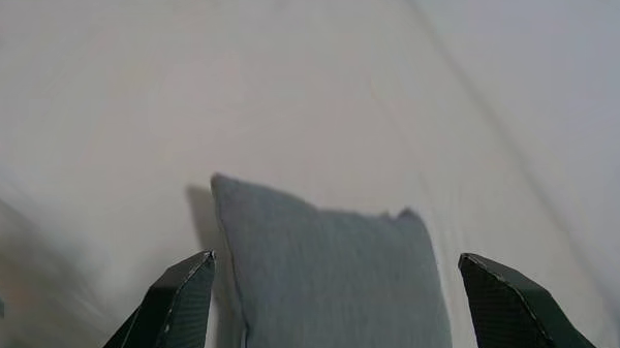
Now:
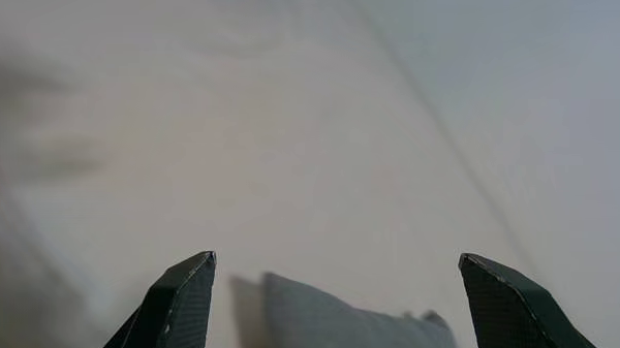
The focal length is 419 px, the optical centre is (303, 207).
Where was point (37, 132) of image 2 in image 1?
out of view
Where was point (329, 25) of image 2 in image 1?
out of view
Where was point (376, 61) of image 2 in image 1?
out of view
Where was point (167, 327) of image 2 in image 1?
on the gripper
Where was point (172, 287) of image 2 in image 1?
on the gripper
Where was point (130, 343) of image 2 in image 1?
on the gripper
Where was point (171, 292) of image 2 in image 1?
on the gripper
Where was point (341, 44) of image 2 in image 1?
out of view
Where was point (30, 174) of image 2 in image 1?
out of view
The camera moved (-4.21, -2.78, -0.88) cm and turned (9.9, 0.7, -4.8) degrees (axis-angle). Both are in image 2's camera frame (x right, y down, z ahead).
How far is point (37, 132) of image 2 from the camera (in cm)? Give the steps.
In image 1: out of view, so can't triangulate
Depth by eye ≈ 33.2 cm
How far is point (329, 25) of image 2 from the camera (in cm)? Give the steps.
In image 1: out of view, so can't triangulate
Depth by eye ≈ 73.8 cm
